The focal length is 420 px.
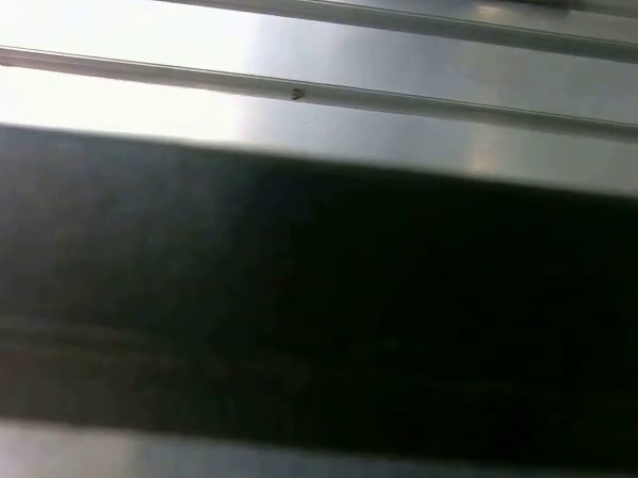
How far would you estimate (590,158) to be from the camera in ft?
0.67

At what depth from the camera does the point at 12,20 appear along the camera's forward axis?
0.19 metres

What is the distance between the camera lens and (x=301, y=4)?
20.1 centimetres

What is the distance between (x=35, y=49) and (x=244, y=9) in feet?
0.32

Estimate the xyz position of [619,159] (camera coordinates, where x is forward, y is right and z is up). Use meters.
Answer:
(0.204, 0.147, 0.039)

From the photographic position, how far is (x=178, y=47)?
7.76 inches

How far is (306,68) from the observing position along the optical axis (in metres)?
0.20

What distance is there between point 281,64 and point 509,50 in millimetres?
110

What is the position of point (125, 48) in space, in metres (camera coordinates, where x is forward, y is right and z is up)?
(0.196, -0.089, 0.088)

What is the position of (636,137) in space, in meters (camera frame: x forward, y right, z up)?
(0.208, 0.158, 0.051)

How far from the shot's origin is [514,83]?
0.20 meters

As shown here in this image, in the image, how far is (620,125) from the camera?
0.669 feet

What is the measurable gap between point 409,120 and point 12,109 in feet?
0.60

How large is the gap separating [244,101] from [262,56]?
0.077 feet

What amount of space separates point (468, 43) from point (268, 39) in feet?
0.31

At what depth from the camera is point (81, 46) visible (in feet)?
0.64

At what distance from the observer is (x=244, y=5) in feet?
0.66

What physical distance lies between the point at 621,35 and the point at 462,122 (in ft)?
0.30
